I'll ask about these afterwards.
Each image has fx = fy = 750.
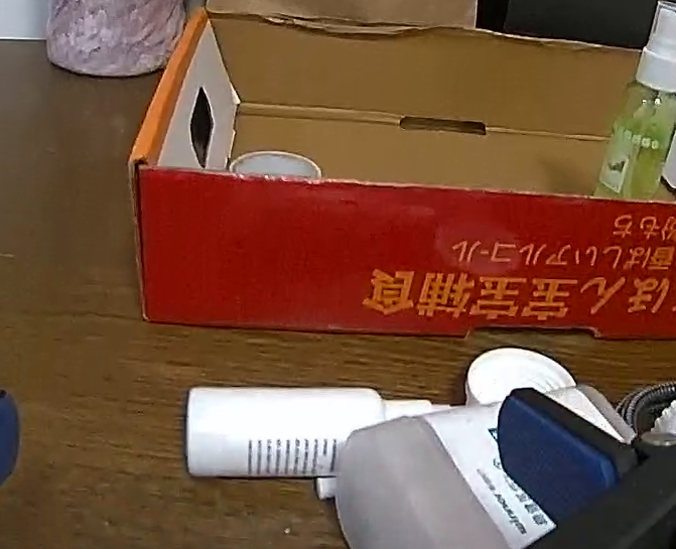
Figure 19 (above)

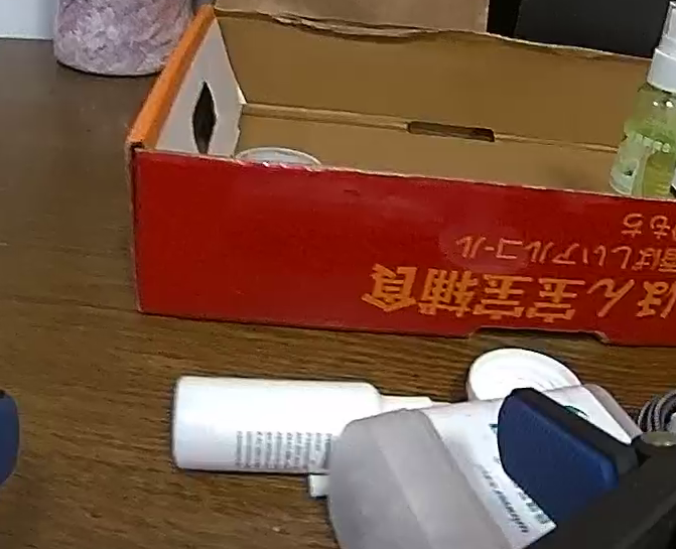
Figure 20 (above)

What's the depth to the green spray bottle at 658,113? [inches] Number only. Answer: 12.9
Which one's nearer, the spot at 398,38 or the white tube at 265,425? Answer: white tube at 265,425
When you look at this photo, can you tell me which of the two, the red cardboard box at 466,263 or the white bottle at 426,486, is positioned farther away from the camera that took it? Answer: red cardboard box
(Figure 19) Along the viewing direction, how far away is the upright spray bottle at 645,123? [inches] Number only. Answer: 13.3
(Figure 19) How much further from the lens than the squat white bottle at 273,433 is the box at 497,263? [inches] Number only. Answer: 2.5
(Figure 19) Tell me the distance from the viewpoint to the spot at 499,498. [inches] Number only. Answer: 7.2
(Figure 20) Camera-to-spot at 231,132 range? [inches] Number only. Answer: 16.7
